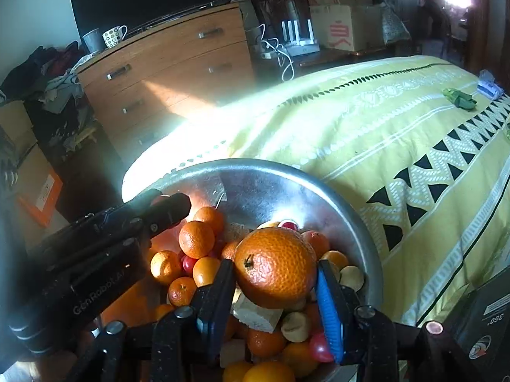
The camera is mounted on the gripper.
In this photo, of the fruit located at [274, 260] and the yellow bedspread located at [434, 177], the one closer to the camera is the fruit.
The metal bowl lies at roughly 28.7 centimetres from the camera.
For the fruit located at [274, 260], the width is 3.7 centimetres.
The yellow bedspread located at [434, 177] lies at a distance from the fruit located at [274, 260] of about 35.1 centimetres.
